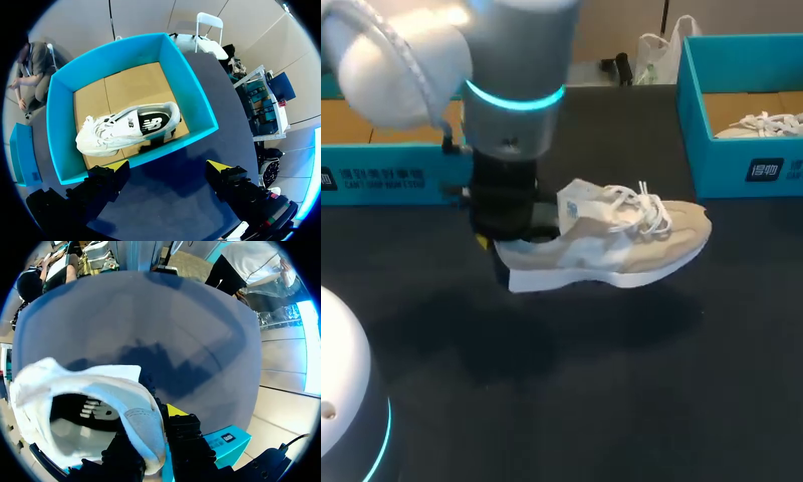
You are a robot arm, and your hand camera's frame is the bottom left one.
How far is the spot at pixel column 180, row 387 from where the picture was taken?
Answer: ~31.6 centimetres
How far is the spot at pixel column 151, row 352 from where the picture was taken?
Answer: ~29.8 centimetres
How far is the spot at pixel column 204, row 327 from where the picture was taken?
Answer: ~32.8 centimetres
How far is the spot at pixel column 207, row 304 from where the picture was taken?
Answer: ~33.1 centimetres
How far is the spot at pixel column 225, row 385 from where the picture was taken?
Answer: ~35.3 centimetres
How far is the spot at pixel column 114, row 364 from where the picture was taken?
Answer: ~27.9 centimetres
